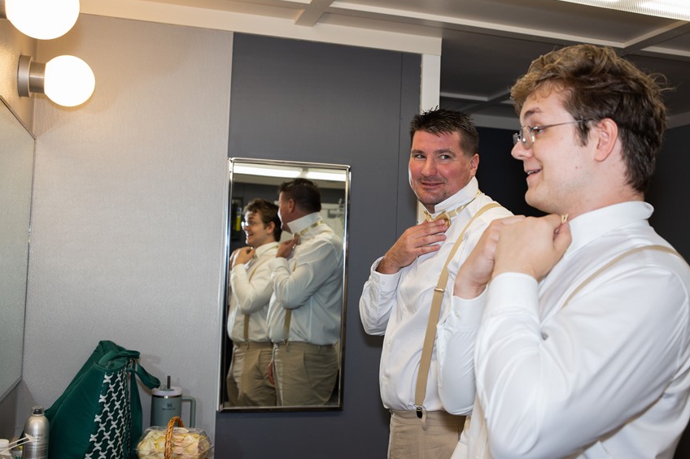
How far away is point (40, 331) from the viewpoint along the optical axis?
3109mm

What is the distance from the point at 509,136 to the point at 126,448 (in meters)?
4.26

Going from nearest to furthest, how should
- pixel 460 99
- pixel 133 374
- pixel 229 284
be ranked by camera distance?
pixel 133 374
pixel 229 284
pixel 460 99

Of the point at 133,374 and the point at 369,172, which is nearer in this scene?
the point at 133,374

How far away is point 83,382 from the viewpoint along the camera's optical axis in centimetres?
233

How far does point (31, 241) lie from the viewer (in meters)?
3.13

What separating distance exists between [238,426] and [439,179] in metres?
1.62

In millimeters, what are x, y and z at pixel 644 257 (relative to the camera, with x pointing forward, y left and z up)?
(1175, -519, -49)

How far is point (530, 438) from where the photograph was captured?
107 cm

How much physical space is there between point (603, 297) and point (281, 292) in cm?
239

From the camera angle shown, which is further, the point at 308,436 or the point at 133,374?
the point at 308,436

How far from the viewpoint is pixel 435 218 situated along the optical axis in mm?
2652

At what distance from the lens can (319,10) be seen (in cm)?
327

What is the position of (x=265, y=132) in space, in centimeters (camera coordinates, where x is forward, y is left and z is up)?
(344, 40, 49)

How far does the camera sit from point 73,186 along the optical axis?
319cm

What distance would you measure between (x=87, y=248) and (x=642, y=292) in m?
2.67

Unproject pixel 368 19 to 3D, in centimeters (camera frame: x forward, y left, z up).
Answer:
(344, -12, 106)

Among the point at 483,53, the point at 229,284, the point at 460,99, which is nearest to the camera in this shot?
the point at 229,284

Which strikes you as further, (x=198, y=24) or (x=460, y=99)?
(x=460, y=99)

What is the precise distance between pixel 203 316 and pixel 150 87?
113cm

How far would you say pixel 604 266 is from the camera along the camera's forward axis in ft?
3.98

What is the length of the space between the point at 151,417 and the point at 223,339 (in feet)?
1.68

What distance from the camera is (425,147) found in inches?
104
